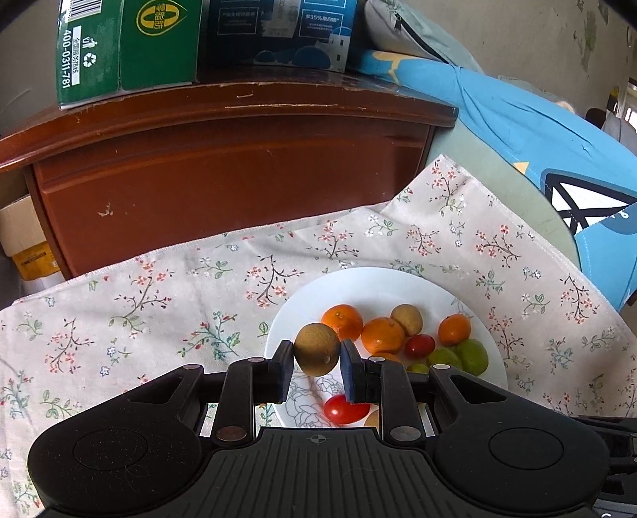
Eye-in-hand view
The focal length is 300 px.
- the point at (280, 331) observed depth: 22.3 centimetres
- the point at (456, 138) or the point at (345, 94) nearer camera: the point at (345, 94)
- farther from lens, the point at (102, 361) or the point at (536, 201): the point at (536, 201)
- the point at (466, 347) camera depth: 21.6 centimetres
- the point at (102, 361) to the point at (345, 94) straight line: 30.8 centimetres
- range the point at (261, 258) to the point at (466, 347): 20.2 centimetres
